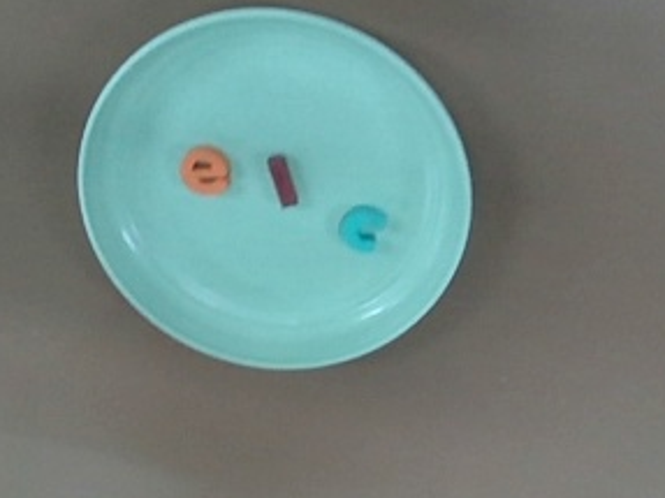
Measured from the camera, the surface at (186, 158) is 458 millimeters away.
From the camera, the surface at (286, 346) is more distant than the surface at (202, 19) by 93 millimeters.
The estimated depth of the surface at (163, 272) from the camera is 489 millimeters.
